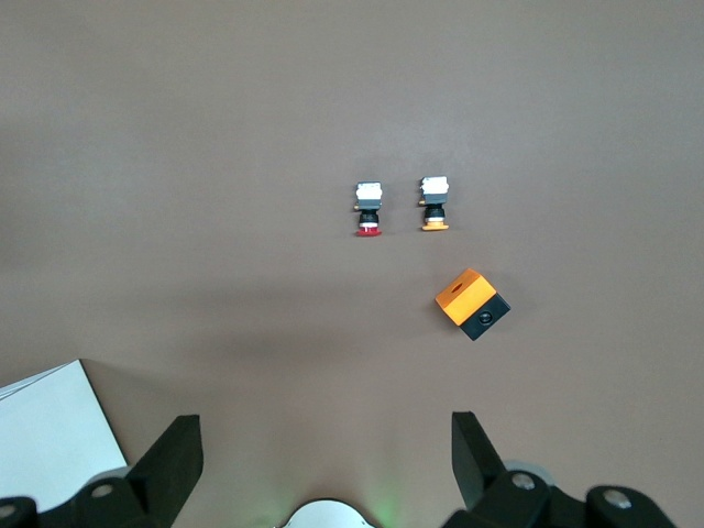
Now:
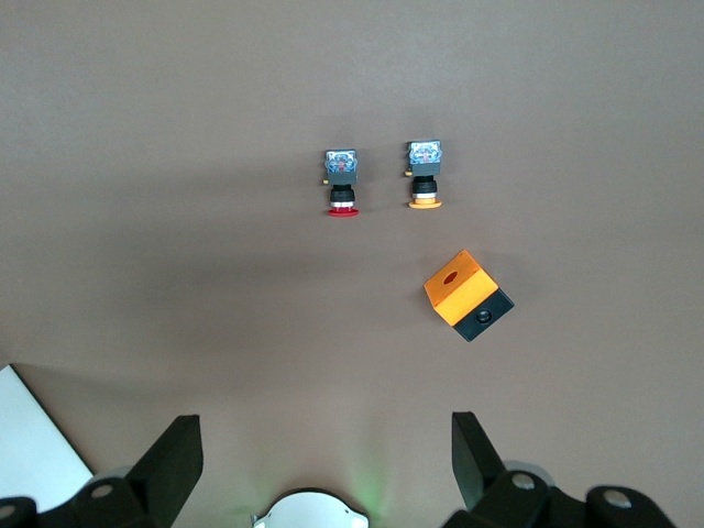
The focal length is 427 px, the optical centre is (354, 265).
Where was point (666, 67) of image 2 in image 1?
[619, 127]
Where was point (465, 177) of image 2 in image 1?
[468, 208]
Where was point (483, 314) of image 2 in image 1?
[485, 315]
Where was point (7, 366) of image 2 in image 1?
[76, 361]
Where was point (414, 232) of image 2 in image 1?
[426, 252]
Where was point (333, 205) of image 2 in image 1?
[362, 225]
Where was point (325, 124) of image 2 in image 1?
[357, 165]
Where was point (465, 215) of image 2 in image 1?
[468, 238]
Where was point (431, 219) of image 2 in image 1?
[441, 242]
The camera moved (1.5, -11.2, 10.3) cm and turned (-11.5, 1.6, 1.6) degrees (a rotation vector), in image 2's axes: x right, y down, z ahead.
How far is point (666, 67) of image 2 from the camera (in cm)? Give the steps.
Same point in image 1: (619, 127)
Lens distortion: small
Corrected for the turn = (619, 127) rotated by (11.5, -1.6, -1.6) degrees = (621, 20)
Parallax in y = 20 - 67 = -47 px
Pixels from centre = 20 - 265 = -245 px
Depth = (focal length · move down - pixels from centre · move ahead) / parallax = (427 · (-11.2) - (-245) · 10.3) / (-47) = (-4782.4 - (-2523.5)) / (-47) = -2258.9 / (-47) = 48.1 cm
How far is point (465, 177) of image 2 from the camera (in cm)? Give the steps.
Same point in image 1: (468, 208)
Lens distortion: small
Corrected for the turn = (468, 208) rotated by (11.5, -1.6, -1.6) degrees = (458, 115)
Parallax in y = 115 - 177 = -62 px
Pixels from centre = 115 - 265 = -150 px
Depth = (focal length · move down - pixels from centre · move ahead) / parallax = (427 · (-11.2) - (-150) · 10.3) / (-62) = (-4782.4 - (-1545)) / (-62) = -3237.4 / (-62) = 52.2 cm
